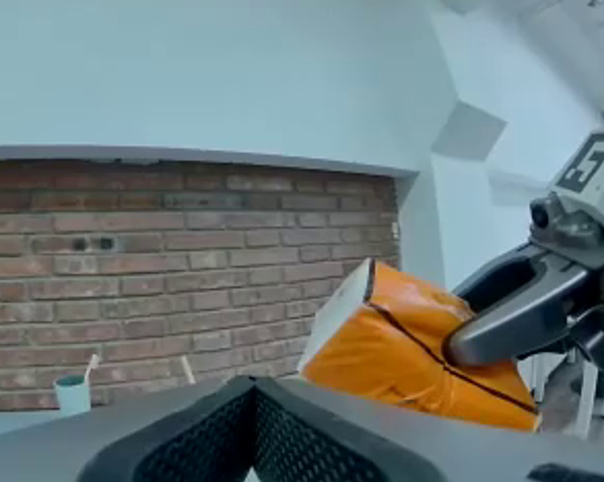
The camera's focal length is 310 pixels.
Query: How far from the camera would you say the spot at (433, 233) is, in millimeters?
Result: Around 1144 millimeters.
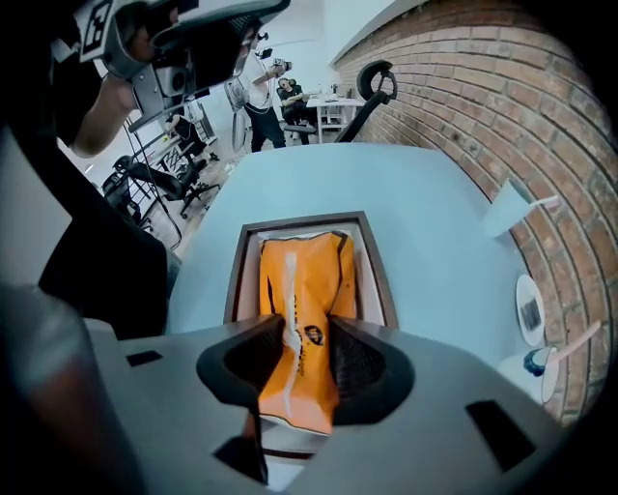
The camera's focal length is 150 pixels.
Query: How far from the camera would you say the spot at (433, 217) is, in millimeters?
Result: Around 245 millimeters.
